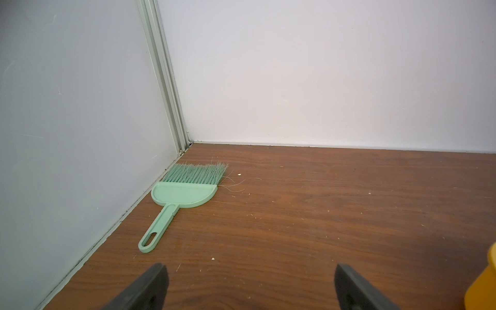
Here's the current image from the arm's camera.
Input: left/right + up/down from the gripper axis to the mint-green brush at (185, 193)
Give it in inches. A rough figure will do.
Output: The gripper should go 5 inches left and 4 inches down.
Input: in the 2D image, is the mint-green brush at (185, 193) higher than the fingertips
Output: Yes.
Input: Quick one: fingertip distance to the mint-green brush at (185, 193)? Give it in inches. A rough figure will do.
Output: My estimate: 10 inches.
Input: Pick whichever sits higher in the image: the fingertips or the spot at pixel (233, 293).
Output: In the image, the fingertips appear higher than the spot at pixel (233, 293).
